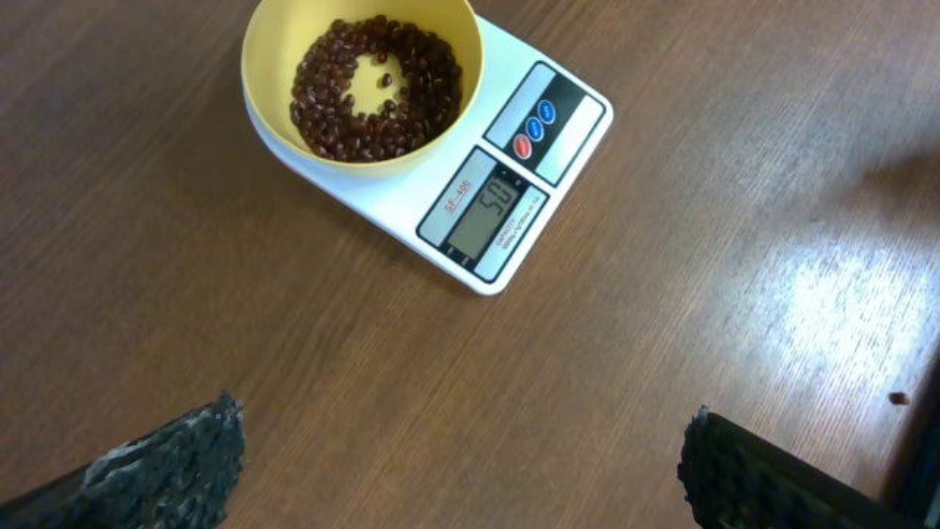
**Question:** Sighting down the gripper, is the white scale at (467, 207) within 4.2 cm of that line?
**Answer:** yes

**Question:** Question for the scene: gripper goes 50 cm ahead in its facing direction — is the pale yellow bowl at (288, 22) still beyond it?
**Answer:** no

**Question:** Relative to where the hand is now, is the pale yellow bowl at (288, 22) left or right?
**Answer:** Left, I think.

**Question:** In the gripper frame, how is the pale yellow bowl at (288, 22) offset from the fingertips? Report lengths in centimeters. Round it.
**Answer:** Move 10 cm left, 8 cm up and 22 cm forward.

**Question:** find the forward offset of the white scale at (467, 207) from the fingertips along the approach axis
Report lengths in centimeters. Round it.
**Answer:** The white scale at (467, 207): 20 cm.

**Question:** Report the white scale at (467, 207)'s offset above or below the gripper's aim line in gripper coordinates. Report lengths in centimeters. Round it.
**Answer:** The gripper's vertical error to the white scale at (467, 207), expressed in its own frame, is 2 cm down.

